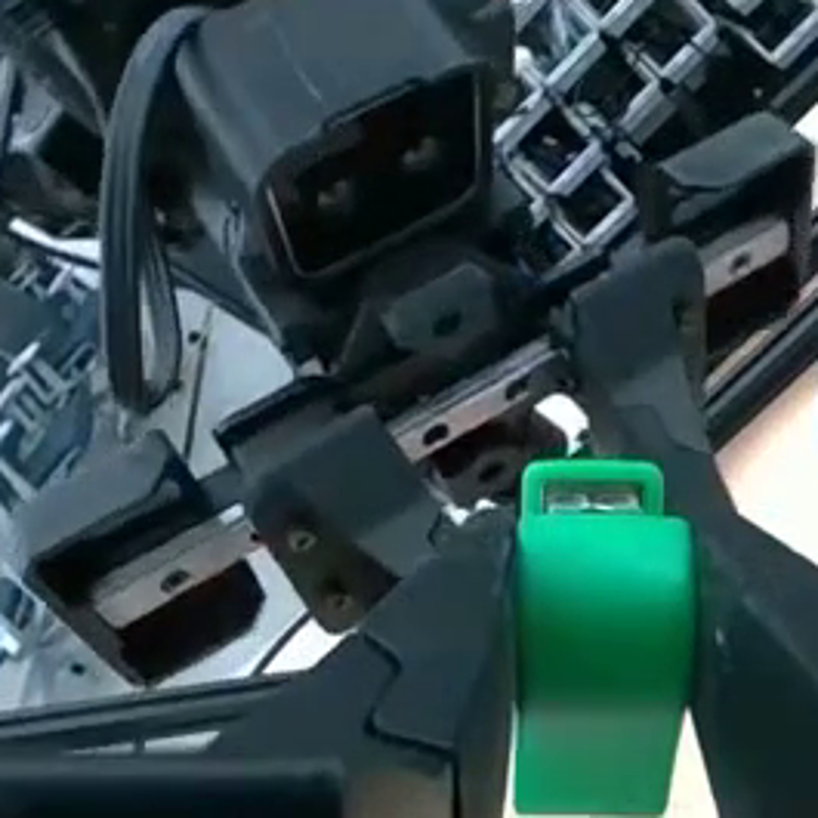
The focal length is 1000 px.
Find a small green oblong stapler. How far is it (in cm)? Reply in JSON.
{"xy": [600, 631], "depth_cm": 9.5}
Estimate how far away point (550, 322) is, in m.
0.209
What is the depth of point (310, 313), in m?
0.200
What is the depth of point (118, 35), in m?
0.211
